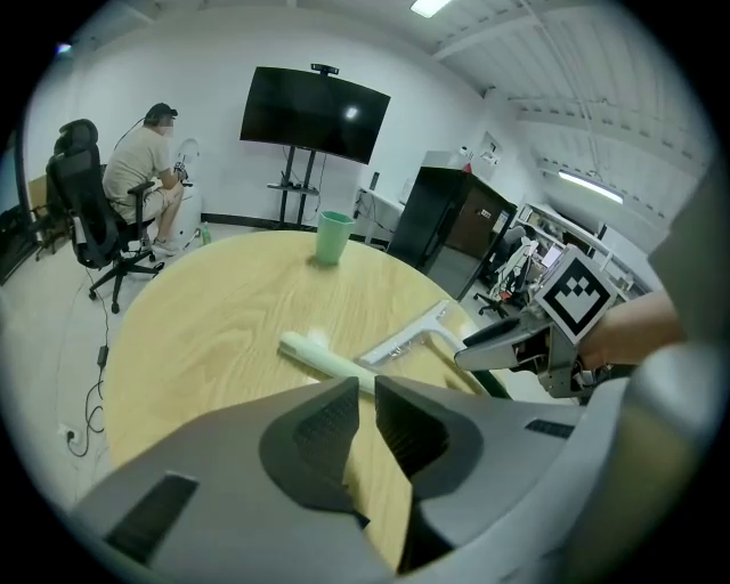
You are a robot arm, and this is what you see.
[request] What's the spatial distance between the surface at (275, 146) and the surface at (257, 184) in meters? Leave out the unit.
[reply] 0.78
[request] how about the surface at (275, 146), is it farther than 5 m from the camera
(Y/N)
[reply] N
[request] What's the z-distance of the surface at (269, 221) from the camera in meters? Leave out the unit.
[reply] 3.12
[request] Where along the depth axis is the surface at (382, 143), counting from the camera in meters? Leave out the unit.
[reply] 2.81
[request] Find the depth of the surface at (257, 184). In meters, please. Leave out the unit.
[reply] 2.64
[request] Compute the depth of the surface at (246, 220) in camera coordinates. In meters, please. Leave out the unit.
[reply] 2.96
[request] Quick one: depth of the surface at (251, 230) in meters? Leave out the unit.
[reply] 2.92
